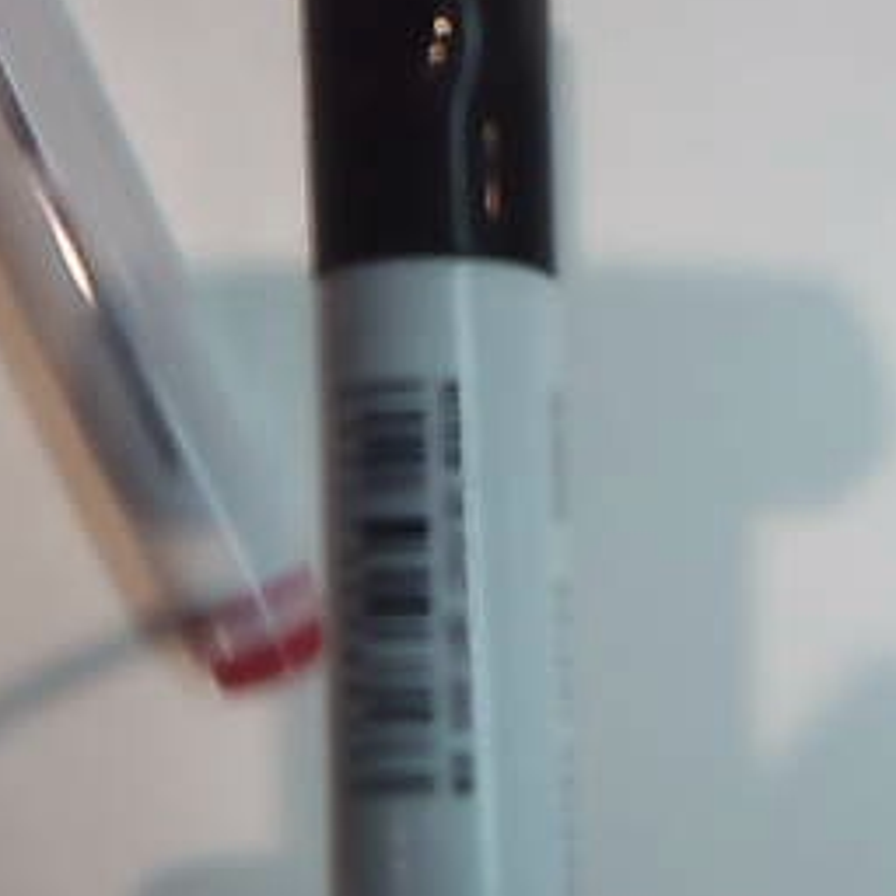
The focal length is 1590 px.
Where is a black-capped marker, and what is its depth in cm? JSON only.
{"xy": [425, 614], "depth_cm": 9.3}
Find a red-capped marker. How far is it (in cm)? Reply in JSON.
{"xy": [40, 194], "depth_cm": 16.1}
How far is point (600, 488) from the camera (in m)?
0.190
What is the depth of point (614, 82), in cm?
18.2
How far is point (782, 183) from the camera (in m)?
0.187
